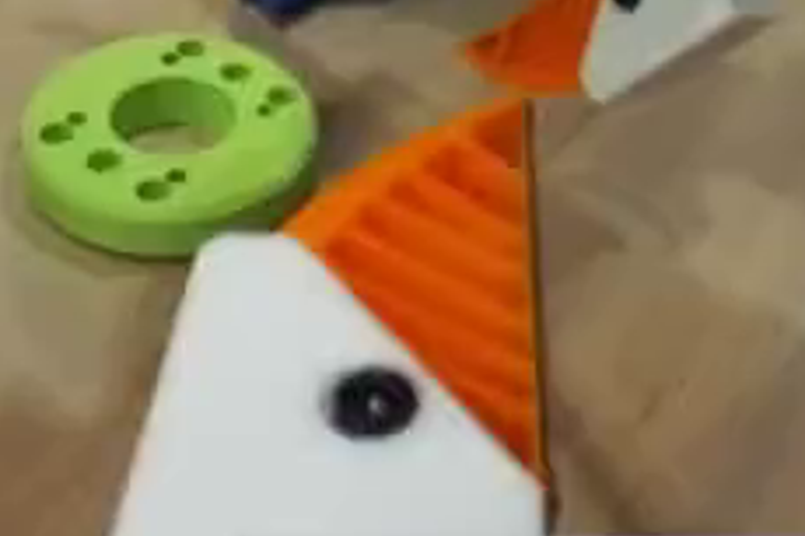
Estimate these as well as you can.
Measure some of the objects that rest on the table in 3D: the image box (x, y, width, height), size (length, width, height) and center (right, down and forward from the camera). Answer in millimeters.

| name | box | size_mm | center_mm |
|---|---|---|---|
| green plastic ring | [21, 35, 297, 224] | [84, 84, 21] | [-72, -36, 402] |

